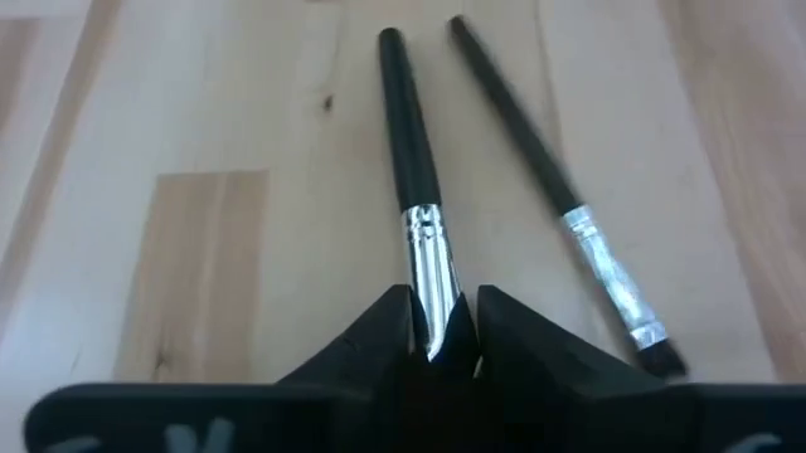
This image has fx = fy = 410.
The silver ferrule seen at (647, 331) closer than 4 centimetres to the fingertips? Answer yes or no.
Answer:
No
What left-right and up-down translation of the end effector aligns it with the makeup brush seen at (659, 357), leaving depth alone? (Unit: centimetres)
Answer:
Right: 5.5 centimetres, down: 1.2 centimetres
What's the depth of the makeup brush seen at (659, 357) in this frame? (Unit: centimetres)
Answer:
10.5 centimetres
